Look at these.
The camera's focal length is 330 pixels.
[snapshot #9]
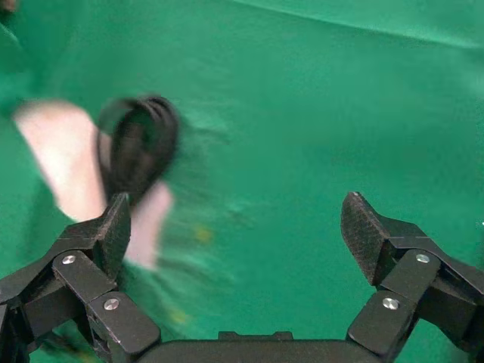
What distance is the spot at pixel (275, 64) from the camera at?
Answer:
26.2 centimetres
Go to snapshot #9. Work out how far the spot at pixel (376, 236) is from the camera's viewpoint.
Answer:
12.6 centimetres
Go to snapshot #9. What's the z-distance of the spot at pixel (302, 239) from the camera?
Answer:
26.5 centimetres
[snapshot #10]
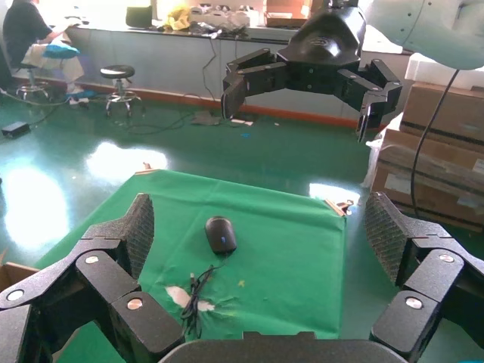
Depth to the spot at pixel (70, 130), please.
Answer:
295.3 centimetres
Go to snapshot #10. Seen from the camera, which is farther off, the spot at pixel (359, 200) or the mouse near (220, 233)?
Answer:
the spot at pixel (359, 200)
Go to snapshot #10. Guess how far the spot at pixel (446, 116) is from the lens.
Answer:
167.7 centimetres
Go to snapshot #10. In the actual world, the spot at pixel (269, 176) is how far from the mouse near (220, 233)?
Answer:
177.6 centimetres
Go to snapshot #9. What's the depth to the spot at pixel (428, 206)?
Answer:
25.7 centimetres
